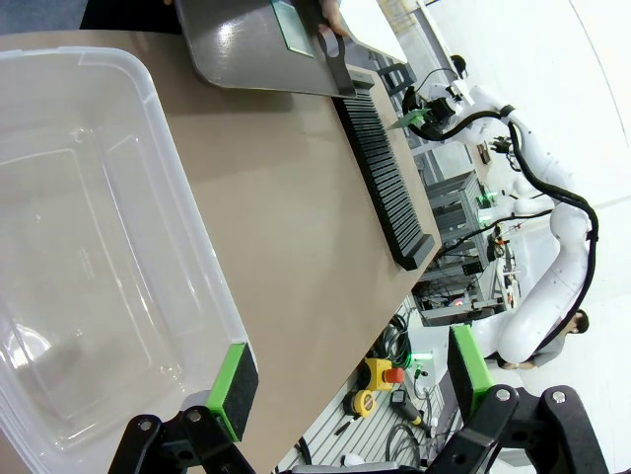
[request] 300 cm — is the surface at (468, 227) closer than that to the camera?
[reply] Yes
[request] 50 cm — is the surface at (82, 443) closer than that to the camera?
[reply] Yes
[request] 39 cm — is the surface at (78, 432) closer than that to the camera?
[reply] Yes
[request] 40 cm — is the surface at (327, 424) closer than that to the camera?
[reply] No
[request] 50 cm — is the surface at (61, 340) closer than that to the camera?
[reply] Yes
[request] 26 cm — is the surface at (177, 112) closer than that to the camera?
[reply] No
